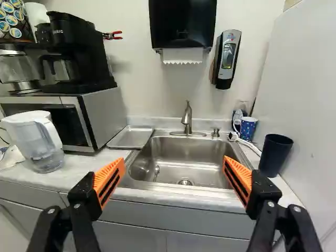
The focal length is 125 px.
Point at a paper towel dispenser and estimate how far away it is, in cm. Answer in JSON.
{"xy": [182, 23], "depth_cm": 53.8}
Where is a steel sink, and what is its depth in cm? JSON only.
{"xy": [184, 158], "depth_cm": 90.0}
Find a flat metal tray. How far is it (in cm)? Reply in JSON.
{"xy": [130, 137], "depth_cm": 85.3}
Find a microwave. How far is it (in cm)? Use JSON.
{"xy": [105, 116], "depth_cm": 72.3}
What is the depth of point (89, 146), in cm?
64.5
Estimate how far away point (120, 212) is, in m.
0.52
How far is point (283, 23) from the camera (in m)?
0.55
